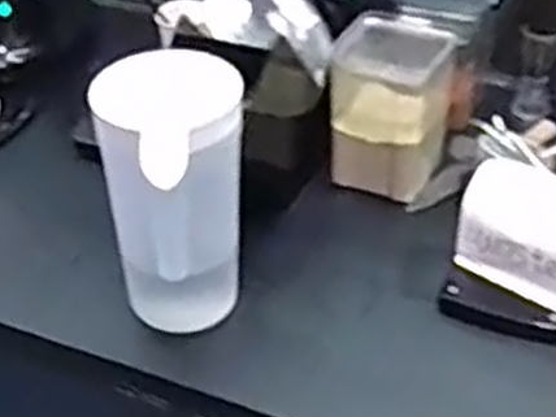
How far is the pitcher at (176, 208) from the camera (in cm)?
91.8
